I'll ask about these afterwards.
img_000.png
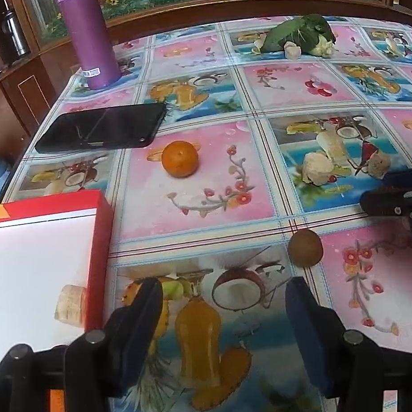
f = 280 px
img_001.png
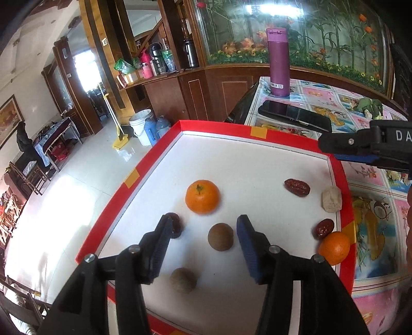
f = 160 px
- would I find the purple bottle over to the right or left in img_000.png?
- left
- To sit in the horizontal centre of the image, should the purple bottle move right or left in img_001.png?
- left
